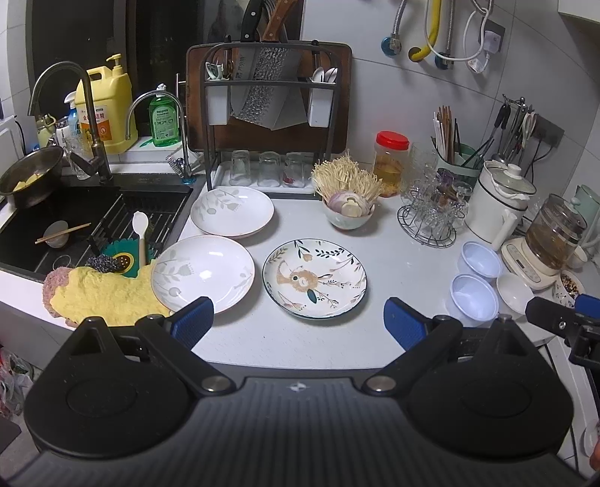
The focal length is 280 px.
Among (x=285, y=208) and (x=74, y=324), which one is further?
(x=285, y=208)

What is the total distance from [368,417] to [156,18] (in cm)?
105.5

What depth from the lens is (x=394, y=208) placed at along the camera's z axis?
735 mm

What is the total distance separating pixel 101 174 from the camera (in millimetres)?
688

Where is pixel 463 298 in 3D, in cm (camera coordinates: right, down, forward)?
(34.2, 13.2, 50.7)

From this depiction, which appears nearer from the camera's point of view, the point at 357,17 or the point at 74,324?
the point at 74,324

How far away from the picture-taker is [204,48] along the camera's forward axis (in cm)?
56.2

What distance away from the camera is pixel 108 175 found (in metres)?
0.708

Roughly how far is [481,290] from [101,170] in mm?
1044

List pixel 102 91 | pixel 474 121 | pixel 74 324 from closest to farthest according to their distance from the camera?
1. pixel 74 324
2. pixel 102 91
3. pixel 474 121

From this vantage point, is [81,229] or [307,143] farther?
[81,229]

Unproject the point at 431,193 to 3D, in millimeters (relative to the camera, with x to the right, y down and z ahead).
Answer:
(304, -98, 597)

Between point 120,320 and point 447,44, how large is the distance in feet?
3.179

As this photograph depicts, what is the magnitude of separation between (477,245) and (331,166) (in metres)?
0.406

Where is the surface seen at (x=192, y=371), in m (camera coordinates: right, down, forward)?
(-0.028, 0.035, 0.064)

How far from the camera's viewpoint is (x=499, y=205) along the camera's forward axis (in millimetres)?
589

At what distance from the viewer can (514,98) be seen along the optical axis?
63.4 cm

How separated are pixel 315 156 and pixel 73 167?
74.6cm

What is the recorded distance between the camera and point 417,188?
654mm

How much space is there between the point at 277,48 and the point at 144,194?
1.721 feet

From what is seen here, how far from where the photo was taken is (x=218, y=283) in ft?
1.608

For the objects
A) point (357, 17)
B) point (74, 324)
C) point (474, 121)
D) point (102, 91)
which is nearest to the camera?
point (74, 324)

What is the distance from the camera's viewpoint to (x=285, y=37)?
0.472m
